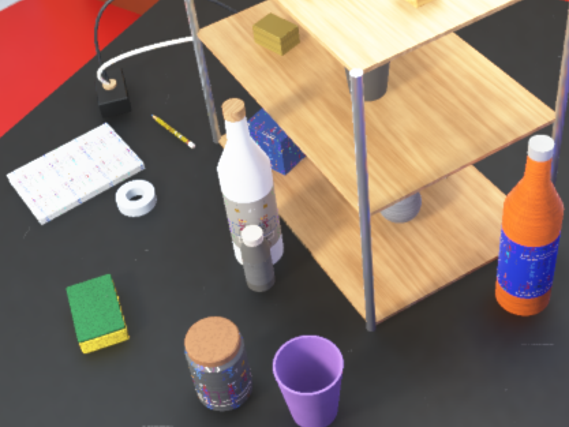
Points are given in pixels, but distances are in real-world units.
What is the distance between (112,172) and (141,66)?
30.2cm

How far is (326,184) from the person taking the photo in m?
1.585

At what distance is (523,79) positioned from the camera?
1.719 meters

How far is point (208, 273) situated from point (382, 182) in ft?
1.199

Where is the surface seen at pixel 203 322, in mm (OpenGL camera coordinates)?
(-106, -144, -1279)

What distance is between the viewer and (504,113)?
131.8 centimetres

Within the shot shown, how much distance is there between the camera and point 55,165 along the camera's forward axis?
65.82 inches

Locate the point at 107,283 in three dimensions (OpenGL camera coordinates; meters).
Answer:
(-0.268, -0.105, -1.455)

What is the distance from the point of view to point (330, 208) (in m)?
1.549

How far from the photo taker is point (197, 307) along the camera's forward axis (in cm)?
144.9

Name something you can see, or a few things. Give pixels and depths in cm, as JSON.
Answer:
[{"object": "cup", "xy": [310, 374], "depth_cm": 131.0}, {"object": "bottle", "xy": [247, 183], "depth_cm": 135.0}]

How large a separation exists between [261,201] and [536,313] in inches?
16.54

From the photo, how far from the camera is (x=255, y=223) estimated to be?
1410mm

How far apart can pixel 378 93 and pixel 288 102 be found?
0.421 ft

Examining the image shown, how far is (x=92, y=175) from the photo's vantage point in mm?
1646
